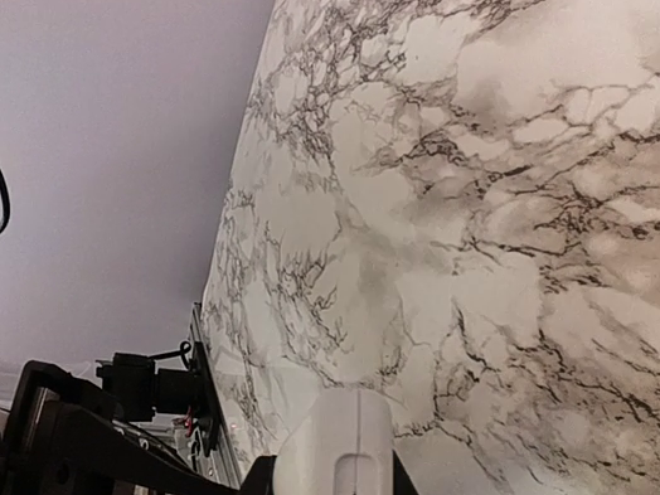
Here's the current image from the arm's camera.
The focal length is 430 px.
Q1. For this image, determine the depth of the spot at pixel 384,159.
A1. The camera depth at the spot at pixel 384,159 is 9 inches.

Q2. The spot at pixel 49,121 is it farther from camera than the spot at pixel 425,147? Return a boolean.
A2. true

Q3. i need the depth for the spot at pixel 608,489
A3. Along the camera's viewing axis, the spot at pixel 608,489 is 3 inches out.

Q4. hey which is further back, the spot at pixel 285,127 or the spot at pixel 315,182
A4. When the spot at pixel 285,127 and the spot at pixel 315,182 are compared by camera distance, the farther is the spot at pixel 285,127.

